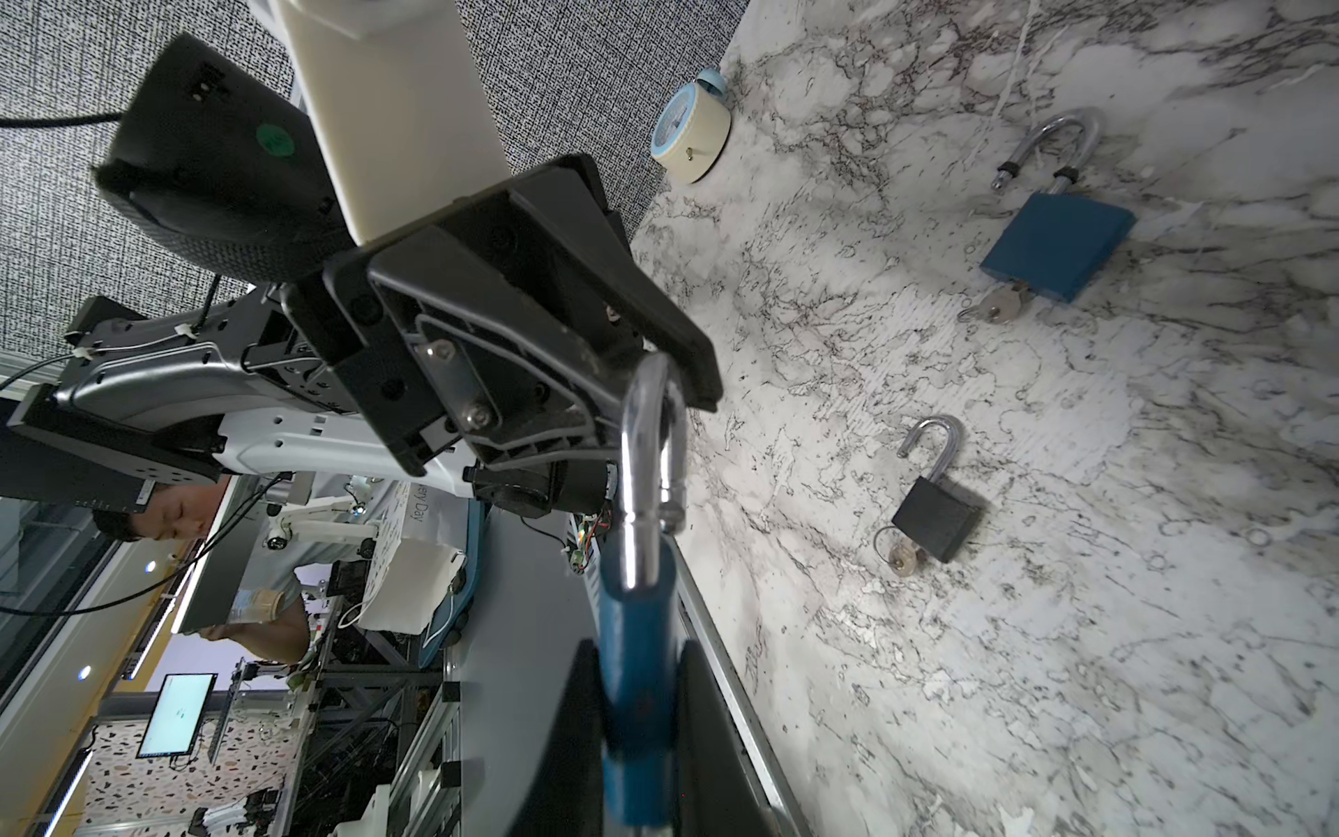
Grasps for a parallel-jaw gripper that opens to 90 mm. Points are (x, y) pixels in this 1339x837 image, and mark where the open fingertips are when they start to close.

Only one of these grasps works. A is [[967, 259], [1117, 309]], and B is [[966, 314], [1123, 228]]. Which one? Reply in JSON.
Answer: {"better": "A", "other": "finger_hits_object"}

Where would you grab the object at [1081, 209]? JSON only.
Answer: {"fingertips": [[979, 253], [1114, 297]]}

